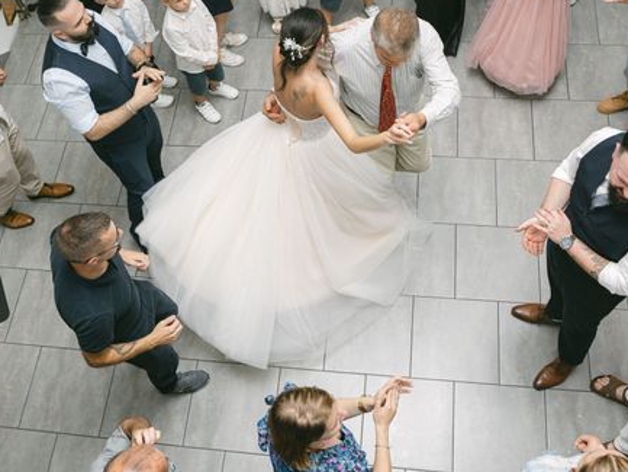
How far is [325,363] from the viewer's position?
3.84 metres

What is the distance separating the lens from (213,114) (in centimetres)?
470

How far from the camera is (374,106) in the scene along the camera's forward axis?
11.8 ft

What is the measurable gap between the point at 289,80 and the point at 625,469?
2015 millimetres

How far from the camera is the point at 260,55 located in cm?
499

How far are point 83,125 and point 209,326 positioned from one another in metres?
1.22

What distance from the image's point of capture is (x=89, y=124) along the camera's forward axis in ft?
11.3

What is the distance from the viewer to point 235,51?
5.03 m

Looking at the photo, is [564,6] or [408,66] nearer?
[408,66]

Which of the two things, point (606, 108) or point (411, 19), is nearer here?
point (411, 19)

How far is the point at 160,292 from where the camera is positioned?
342 cm

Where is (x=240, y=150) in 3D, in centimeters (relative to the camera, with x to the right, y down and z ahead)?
(-38, -44, 368)

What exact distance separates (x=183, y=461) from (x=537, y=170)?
2.61 meters

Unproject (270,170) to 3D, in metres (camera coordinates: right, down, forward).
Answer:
(-0.22, -0.33, 3.57)

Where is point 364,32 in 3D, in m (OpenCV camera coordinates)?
(0.24, -0.95, 3.30)

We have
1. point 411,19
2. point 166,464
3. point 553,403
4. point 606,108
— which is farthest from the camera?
point 606,108

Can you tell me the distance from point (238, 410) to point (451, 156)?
6.54ft

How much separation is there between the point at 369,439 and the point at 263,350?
0.69 metres

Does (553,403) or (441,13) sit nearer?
(553,403)

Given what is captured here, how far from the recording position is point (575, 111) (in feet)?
14.8

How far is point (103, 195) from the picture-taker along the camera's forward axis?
4577 mm

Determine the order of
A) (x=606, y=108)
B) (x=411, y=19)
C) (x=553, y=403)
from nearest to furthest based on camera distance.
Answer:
1. (x=411, y=19)
2. (x=553, y=403)
3. (x=606, y=108)

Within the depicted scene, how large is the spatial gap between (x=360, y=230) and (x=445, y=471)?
4.18 feet
